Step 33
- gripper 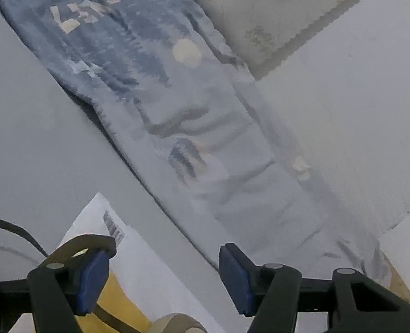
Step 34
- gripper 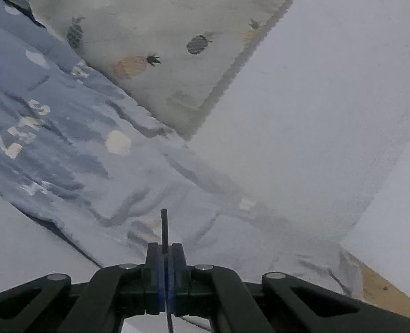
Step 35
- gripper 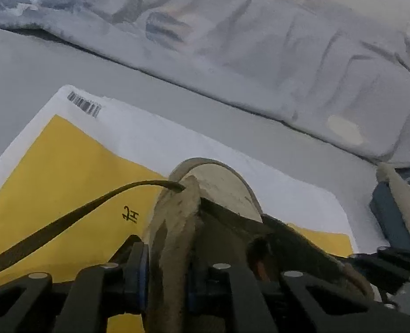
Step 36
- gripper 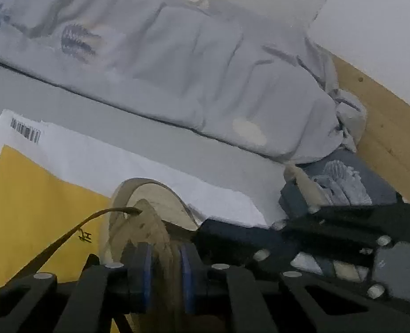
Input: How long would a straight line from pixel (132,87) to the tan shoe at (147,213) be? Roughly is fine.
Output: 44 centimetres.
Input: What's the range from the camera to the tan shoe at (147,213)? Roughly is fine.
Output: 23 centimetres.
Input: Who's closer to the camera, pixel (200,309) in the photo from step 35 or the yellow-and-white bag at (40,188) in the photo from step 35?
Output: Pixel (200,309) in the photo from step 35.
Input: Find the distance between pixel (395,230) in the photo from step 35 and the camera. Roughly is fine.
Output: 42 centimetres.
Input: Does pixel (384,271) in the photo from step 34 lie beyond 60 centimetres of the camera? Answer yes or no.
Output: Yes.
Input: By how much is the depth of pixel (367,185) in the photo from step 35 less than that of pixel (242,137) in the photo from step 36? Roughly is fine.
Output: 20 centimetres.
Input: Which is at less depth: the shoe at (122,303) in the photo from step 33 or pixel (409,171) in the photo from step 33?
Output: The shoe at (122,303) in the photo from step 33.
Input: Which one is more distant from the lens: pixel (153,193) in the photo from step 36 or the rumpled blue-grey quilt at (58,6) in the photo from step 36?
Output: The rumpled blue-grey quilt at (58,6) in the photo from step 36.
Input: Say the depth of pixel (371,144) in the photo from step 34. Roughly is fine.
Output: 162 centimetres.
